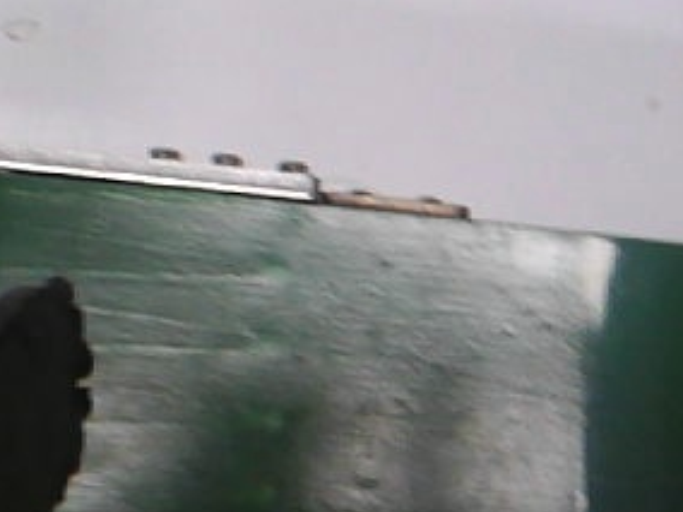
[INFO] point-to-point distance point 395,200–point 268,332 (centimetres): 4.0
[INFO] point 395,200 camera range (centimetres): 26.0
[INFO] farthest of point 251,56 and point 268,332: point 251,56
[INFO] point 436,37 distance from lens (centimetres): 33.3
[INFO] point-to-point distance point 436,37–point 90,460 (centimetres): 15.4
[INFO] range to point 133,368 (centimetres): 25.0
